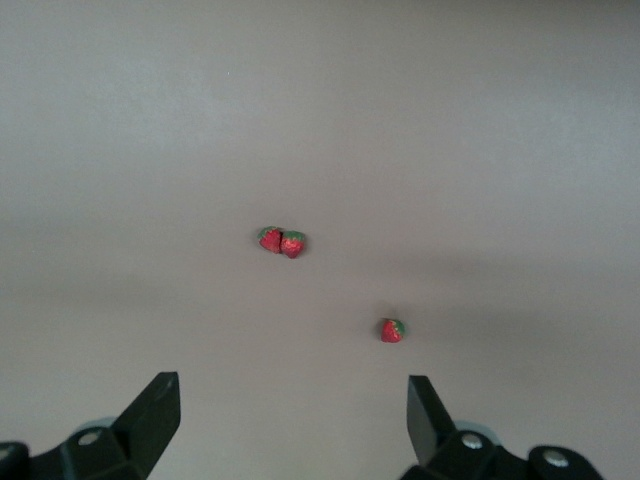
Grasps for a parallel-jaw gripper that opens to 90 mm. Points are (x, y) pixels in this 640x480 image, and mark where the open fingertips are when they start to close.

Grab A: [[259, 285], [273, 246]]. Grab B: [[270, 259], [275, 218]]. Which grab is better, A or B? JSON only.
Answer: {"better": "B", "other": "finger_hits_object"}

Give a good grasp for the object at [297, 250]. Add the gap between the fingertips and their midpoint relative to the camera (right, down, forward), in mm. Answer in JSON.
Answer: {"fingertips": [[279, 260], [286, 222]], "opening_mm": 55, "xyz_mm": [-54, 0, 533]}

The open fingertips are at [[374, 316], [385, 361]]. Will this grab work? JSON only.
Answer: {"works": false, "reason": "slips"}

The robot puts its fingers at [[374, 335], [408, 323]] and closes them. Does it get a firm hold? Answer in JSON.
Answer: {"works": true}

